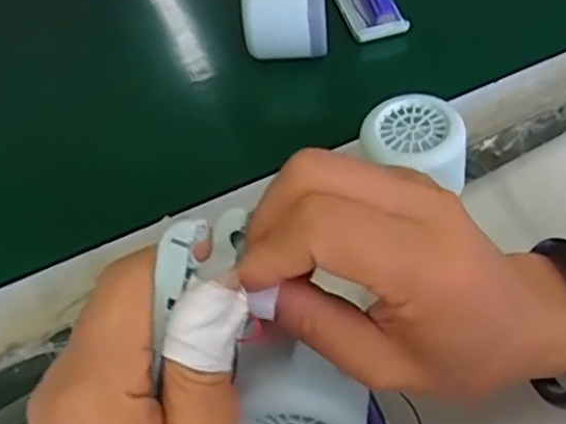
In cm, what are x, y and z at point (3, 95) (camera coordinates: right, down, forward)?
(-28.8, -11.9, 75.6)

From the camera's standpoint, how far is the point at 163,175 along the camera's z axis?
2.684 ft

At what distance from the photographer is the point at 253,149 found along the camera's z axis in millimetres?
827

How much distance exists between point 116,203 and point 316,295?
617mm

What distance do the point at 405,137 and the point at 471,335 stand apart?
174 mm

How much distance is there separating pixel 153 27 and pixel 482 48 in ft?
1.382

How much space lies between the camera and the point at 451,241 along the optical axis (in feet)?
0.670

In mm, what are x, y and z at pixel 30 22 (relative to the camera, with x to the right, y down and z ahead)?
(-257, -193, 753)

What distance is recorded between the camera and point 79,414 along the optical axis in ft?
0.627

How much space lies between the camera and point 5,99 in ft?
2.484

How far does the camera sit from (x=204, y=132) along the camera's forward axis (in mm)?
819

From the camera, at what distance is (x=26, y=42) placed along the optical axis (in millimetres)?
756

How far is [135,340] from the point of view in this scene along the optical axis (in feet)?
0.671

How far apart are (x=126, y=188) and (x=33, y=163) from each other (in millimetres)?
99

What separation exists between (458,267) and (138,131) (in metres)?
0.649

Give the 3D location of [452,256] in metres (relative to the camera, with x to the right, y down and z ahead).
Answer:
(0.052, 0.014, 0.203)

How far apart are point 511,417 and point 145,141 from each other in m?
0.584

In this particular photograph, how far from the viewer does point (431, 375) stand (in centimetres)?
22.0
